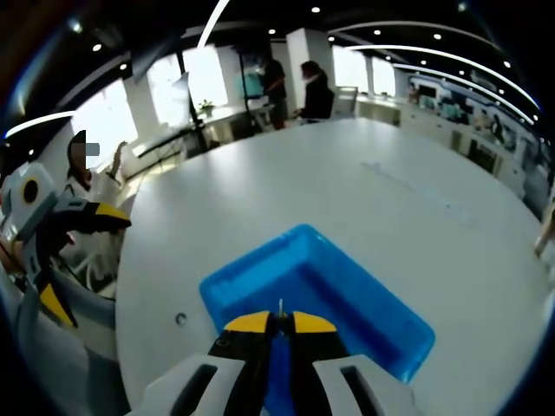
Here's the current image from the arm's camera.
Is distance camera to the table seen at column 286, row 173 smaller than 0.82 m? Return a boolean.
true
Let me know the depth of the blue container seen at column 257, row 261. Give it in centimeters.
The camera is 16.9 cm from the blue container seen at column 257, row 261.
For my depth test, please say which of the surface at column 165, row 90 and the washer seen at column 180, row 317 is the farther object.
The surface at column 165, row 90 is the more distant one.
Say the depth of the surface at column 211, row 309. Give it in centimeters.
The depth is 12.9 cm.
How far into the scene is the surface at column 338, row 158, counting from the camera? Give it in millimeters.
441 mm from the camera.
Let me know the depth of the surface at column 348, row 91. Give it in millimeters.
Close to 1216 mm.
